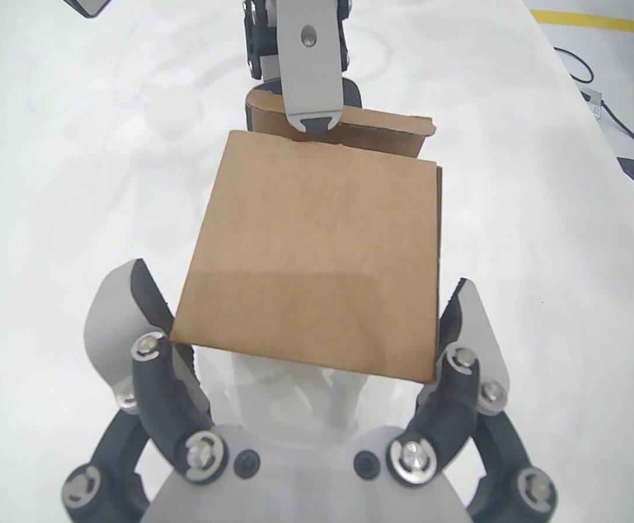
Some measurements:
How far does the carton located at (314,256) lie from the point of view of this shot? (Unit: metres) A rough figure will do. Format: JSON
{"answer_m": 0.09}
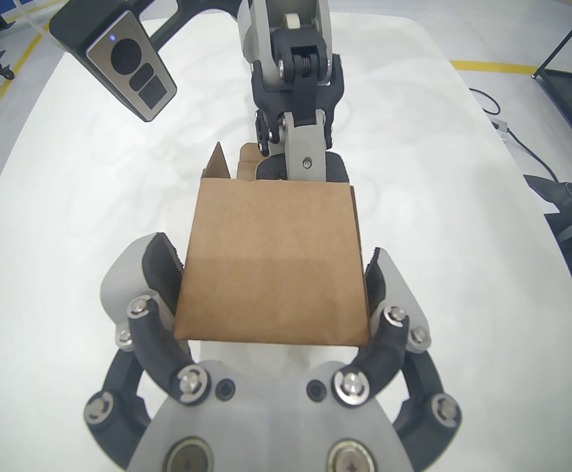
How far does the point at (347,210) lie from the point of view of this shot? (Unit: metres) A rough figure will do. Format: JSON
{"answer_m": 0.11}
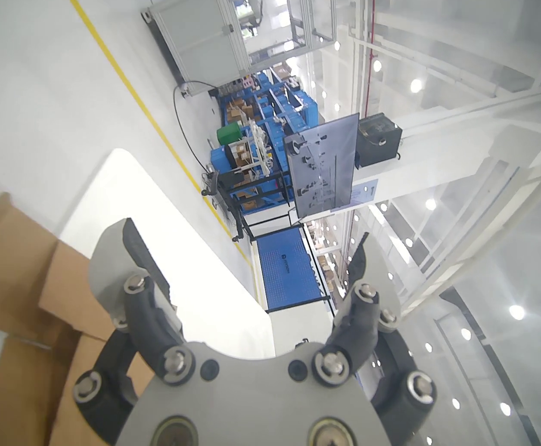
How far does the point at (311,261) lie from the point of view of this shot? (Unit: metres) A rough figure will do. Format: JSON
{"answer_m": 3.76}
